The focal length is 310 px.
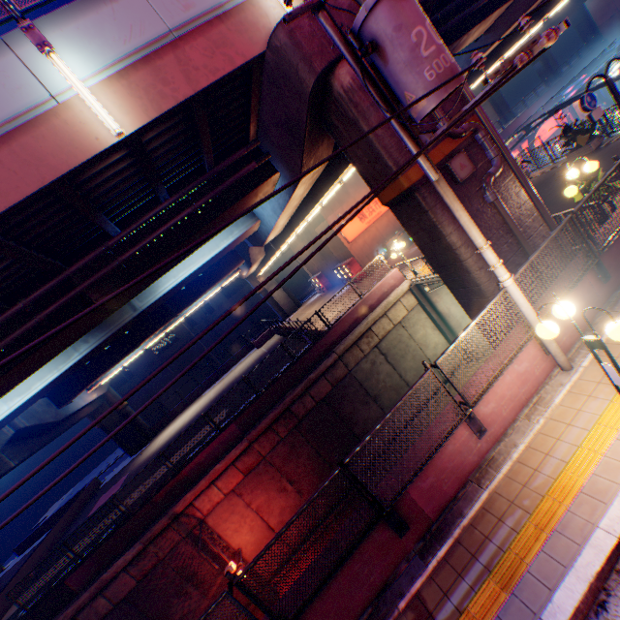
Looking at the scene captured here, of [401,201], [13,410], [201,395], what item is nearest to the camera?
[401,201]

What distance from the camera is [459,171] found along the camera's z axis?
7605 millimetres

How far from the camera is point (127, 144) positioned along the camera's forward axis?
7184mm

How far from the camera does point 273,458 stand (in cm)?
1534

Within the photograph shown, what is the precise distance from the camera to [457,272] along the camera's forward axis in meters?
8.37

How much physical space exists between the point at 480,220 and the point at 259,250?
1857cm

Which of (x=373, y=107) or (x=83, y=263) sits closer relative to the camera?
(x=373, y=107)

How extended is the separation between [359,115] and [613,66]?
59.5m

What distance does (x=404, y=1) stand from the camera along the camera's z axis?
402cm

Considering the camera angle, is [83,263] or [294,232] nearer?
[83,263]

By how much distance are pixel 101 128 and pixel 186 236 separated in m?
3.87

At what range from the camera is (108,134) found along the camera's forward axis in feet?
20.7

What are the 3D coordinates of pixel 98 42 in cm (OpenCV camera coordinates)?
(-428, -542, 627)

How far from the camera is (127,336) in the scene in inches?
949

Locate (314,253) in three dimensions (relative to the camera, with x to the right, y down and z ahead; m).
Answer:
(0.04, -0.56, 3.04)

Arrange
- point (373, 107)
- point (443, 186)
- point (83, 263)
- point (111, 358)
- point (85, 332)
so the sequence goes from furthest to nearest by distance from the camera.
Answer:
point (111, 358) > point (85, 332) > point (83, 263) > point (373, 107) > point (443, 186)

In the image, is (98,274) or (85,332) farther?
(85,332)

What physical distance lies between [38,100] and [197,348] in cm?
4202

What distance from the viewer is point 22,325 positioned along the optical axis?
340 inches

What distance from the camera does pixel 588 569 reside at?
12.6 ft

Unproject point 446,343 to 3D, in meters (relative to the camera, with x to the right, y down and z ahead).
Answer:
(8.04, 1.97, 18.31)

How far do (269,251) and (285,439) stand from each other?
14.3 metres

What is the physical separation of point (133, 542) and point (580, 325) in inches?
721
